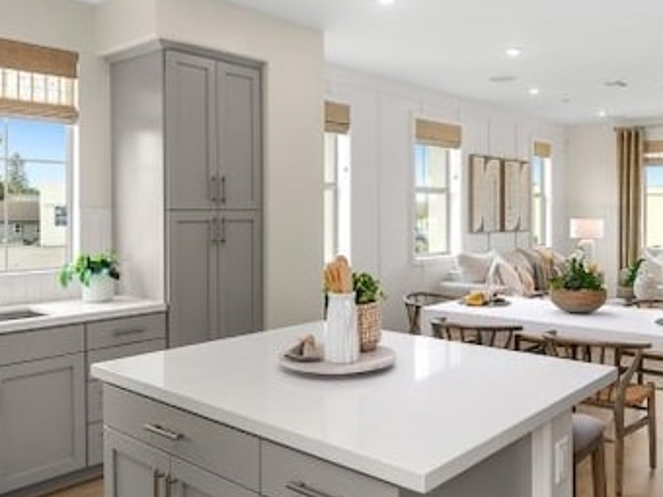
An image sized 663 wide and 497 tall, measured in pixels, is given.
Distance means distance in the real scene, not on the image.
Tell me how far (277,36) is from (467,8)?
121cm

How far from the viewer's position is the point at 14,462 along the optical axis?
338 cm

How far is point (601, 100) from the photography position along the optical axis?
7949mm

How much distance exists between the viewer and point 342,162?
659 cm

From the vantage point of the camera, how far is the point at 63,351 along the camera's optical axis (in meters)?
3.57

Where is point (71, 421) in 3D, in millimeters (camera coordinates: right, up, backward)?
(-1286, -867, -3598)

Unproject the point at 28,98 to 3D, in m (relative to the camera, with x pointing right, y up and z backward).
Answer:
(-1.65, 0.81, -4.13)

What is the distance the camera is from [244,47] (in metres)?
4.48

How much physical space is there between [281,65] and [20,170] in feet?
5.56

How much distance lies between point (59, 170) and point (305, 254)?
159 cm

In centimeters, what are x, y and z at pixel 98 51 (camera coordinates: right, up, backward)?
(-136, 115, -443)

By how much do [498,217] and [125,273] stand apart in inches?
205

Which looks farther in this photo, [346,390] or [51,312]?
[51,312]

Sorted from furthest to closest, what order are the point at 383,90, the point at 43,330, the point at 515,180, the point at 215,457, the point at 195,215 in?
the point at 515,180 → the point at 383,90 → the point at 195,215 → the point at 43,330 → the point at 215,457

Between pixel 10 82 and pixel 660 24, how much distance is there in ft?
13.4

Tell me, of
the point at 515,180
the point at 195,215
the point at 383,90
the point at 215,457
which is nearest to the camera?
the point at 215,457

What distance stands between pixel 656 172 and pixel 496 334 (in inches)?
252

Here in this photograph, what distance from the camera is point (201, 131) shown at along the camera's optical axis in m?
4.26

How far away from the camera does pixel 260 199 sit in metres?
4.60

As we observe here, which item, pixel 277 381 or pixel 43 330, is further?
pixel 43 330

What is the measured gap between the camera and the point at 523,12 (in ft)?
15.2

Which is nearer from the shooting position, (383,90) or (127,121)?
(127,121)

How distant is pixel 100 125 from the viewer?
4438 mm
